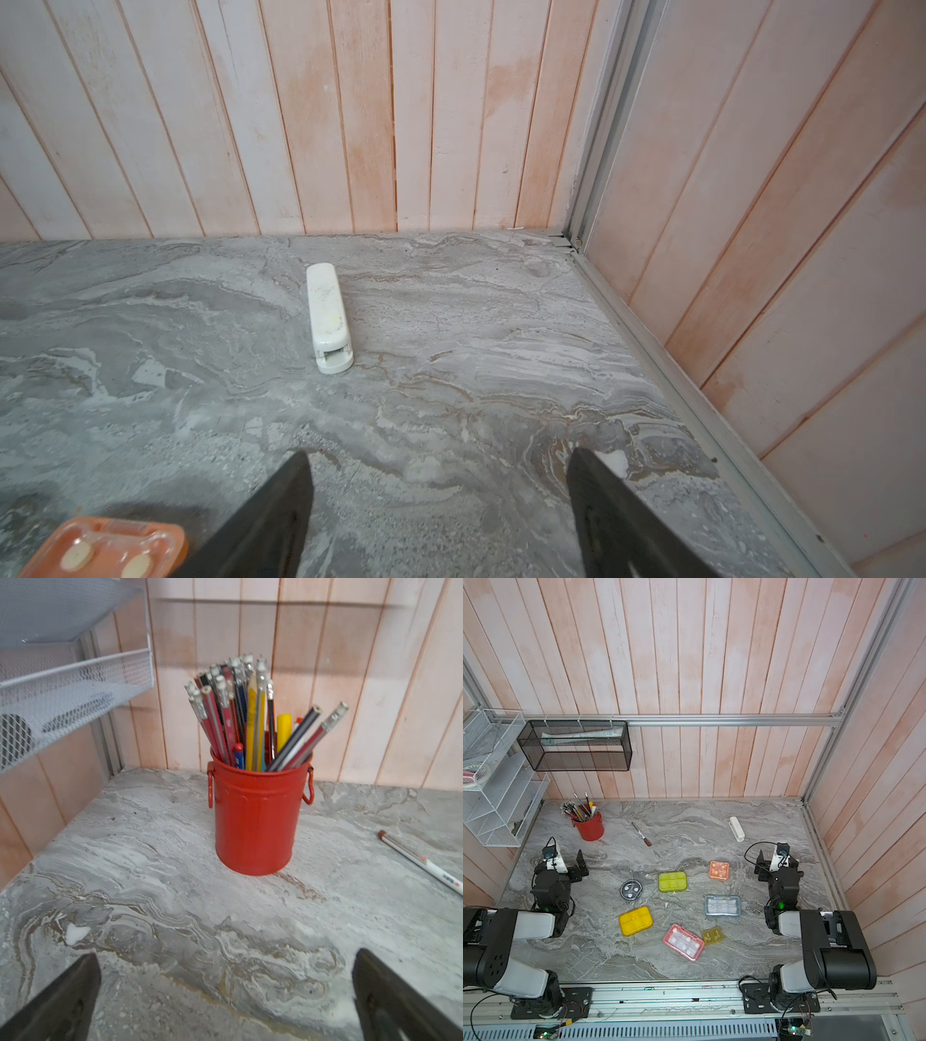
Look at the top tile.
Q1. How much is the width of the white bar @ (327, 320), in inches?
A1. 1.1

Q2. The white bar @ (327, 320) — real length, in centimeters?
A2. 10.8

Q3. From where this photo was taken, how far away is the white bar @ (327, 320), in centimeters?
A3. 27.3

